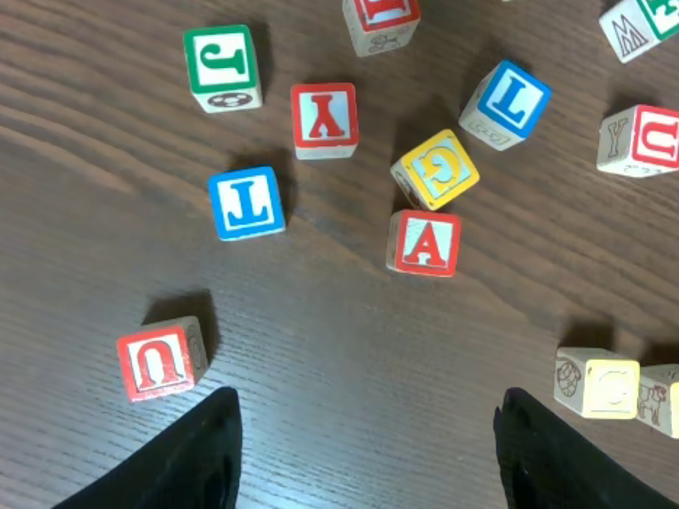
Does reaching the blue cube mean moving the hand left or right?

left

What's the approach-axis offset to the blue cube from the fingertips?

0.133 m

